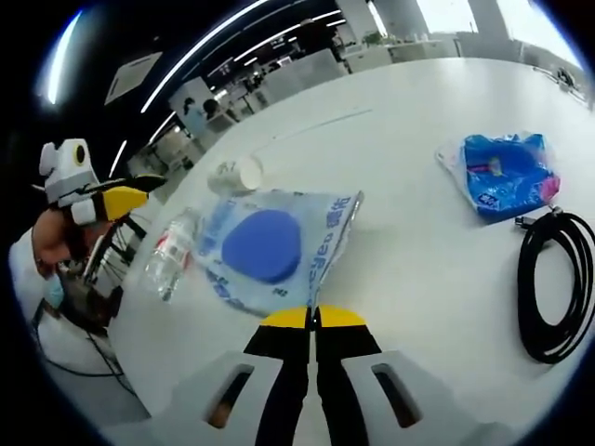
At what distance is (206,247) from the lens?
23.8 cm

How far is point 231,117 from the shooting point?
93.68 inches

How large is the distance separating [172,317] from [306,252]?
0.715 feet

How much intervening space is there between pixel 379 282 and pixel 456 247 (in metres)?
0.065

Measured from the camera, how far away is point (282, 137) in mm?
422

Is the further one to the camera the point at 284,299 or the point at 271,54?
the point at 271,54

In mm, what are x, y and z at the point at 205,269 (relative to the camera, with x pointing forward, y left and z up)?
(219, 131, -68)

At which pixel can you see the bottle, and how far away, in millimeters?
[167, 260], 224 millimeters

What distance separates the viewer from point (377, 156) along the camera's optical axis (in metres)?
0.224

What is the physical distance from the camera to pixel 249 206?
241 millimetres

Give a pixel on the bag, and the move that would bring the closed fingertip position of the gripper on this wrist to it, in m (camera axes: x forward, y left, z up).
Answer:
[265,246], offset (0.052, 0.052, 0.027)

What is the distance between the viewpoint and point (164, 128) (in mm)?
3500

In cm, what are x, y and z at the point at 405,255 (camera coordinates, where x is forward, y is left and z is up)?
(13.3, -7.2, -2.9)

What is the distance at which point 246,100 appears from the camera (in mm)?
3081

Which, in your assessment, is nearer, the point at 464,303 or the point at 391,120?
the point at 464,303

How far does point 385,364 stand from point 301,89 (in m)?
1.246

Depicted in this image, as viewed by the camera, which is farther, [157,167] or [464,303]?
[157,167]

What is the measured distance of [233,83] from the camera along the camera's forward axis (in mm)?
2701

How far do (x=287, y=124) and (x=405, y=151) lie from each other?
0.372 m
